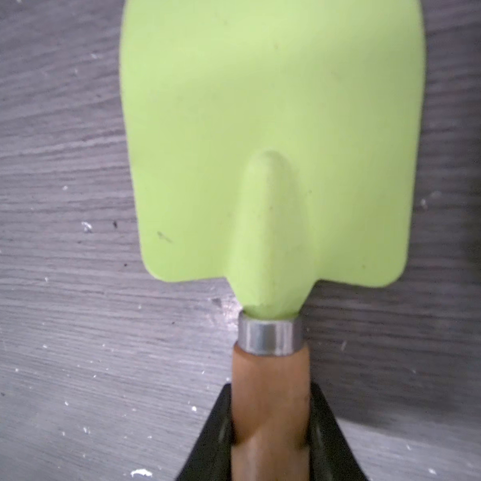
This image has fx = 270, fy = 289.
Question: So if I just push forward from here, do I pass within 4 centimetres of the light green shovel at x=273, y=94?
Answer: no

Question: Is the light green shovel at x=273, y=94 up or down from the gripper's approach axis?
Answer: up

